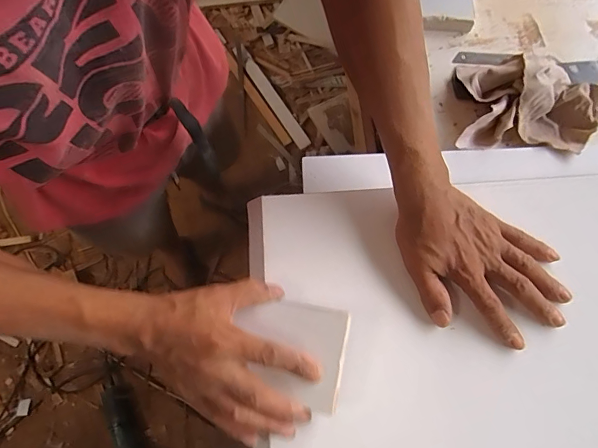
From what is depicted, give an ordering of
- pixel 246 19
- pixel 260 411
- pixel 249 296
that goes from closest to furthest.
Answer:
pixel 260 411, pixel 249 296, pixel 246 19

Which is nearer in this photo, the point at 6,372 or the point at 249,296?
the point at 249,296

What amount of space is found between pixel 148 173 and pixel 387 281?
1.146 ft

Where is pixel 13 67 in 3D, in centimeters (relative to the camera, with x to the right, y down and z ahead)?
(-14.9, -8.1, 20.6)

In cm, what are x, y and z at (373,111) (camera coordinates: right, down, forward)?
(6.2, -9.4, 34.7)

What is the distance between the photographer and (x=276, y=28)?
1.486 metres

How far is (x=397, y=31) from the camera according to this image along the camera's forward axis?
0.309m

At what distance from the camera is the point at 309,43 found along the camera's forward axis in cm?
145.2

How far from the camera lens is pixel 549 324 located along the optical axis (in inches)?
14.14

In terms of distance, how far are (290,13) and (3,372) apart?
4.894 ft

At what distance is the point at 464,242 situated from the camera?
1.179 ft

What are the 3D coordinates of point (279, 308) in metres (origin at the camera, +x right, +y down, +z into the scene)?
(-0.018, 0.074, 0.348)

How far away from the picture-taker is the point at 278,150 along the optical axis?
1.337 metres

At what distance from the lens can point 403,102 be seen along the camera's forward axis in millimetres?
334

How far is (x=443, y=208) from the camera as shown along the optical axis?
1.182 feet

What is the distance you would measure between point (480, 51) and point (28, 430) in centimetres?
136.2

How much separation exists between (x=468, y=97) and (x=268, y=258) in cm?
30.3

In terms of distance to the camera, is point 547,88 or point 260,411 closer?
point 260,411

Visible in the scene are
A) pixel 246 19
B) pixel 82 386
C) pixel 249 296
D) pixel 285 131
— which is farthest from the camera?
pixel 246 19

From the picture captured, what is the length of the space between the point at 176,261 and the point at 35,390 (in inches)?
21.05

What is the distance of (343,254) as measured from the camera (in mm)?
395

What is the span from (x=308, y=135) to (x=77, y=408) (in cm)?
106.1

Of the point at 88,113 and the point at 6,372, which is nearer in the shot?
the point at 88,113
